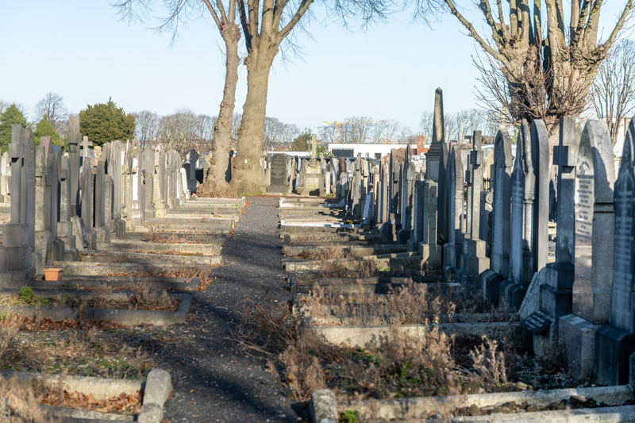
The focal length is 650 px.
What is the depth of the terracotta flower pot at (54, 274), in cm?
844.5
